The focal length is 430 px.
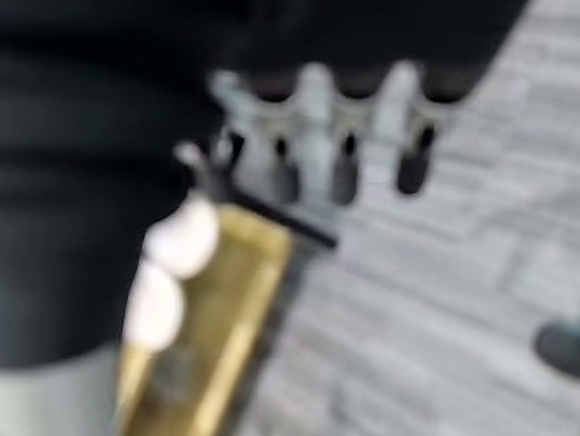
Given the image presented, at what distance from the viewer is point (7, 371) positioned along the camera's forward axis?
92 mm

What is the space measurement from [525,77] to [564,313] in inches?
13.16

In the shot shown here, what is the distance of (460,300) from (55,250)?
58.2 cm

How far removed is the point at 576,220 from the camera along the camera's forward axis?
0.532 m

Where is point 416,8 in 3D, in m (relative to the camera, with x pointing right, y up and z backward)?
(0.023, 0.038, -0.083)

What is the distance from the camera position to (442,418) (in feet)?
1.782

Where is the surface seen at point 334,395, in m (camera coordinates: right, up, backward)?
(0.066, -0.267, -0.629)

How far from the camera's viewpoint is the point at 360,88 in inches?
4.74

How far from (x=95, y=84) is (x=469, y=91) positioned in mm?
87

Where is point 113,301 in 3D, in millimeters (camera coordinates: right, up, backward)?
(-34, -17, -87)

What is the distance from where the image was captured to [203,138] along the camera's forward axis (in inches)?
3.05

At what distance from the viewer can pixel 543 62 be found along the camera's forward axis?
2.017 feet

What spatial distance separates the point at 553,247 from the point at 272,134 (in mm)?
528

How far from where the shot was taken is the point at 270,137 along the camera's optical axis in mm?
141

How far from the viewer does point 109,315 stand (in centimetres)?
9.0

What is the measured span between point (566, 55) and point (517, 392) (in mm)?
459

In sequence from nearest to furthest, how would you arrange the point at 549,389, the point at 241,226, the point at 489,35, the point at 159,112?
1. the point at 159,112
2. the point at 489,35
3. the point at 549,389
4. the point at 241,226

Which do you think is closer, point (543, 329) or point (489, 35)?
point (489, 35)

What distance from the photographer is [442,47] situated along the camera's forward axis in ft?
0.306

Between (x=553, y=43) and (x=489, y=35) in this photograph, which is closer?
(x=489, y=35)

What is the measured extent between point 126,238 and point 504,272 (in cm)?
57.6

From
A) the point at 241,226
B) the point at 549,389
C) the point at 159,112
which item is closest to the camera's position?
the point at 159,112

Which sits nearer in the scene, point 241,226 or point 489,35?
point 489,35
